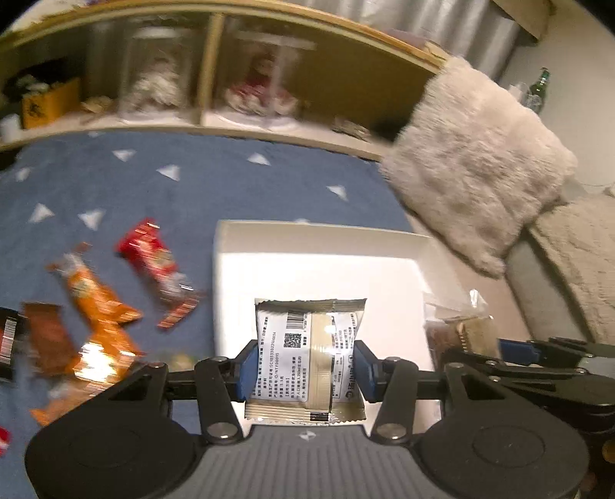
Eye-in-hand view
Query: Say the depth of the fluffy cushion located at (477, 165).
Result: About 42.9cm
Query: I'd like to know which is nearer the camera: the point at (233, 426) or the white box located at (319, 238).
Result: The point at (233, 426)
Query: Give a pixel on the blue blanket, and its distance along the optical axis in cm.
Result: (215, 188), 40.4cm
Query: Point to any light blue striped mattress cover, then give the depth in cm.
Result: I can't tell, because I don't see any light blue striped mattress cover.
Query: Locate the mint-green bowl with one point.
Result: There isn't a mint-green bowl in this view.
Query: what depth is the red packet located at (153, 261) at
Result: About 28.1cm
